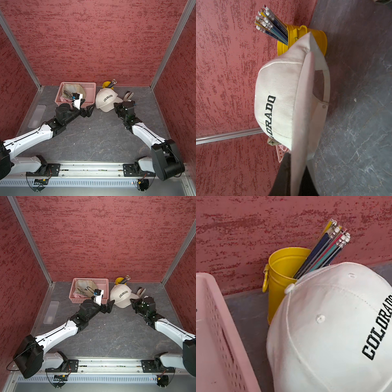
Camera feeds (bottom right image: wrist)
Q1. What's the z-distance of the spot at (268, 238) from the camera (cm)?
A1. It's 56.8 cm away.

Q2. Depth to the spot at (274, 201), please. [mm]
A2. 528 mm from the camera.

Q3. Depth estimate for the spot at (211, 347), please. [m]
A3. Estimated at 0.478 m.

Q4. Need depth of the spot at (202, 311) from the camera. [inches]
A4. The spot at (202, 311) sits about 20.0 in away.

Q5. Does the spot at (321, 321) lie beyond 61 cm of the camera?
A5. no

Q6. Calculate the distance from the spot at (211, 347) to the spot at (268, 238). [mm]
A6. Approximately 209 mm.

